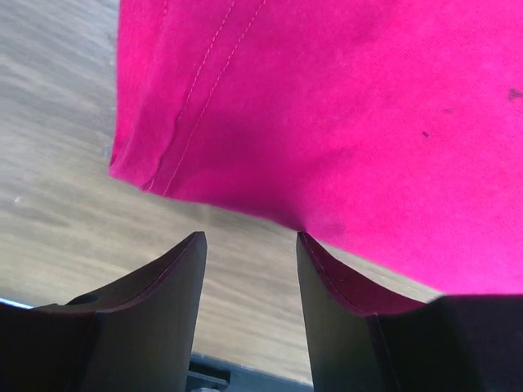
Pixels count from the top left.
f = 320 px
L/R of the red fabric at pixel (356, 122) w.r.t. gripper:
right
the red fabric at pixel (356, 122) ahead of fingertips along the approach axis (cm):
1.8
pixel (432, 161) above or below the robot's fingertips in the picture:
above
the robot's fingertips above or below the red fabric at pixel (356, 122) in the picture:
below
